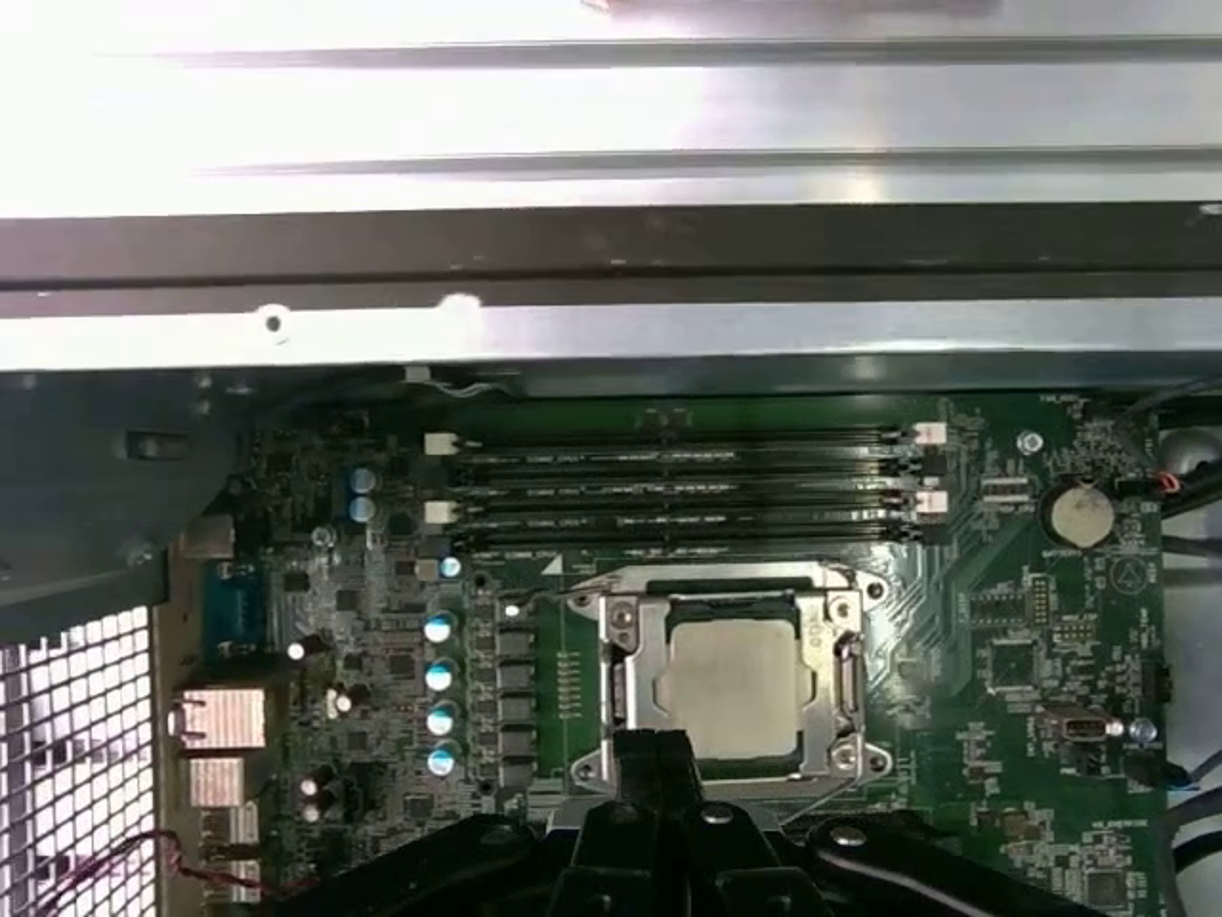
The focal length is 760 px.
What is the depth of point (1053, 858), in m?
0.24
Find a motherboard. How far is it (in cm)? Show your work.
Position in the image: (888, 600)
Edges: (205, 623), (1160, 657)
Apparent size = √((1160 − 205)² + (657 − 623)²) = 956 px
True size ≈ 30.4 cm
Depth = focal length × true size ÷ apparent size = 760 × 30.4 ÷ 956 = 24.2 cm
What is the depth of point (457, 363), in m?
0.10
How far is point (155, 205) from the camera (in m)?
0.26
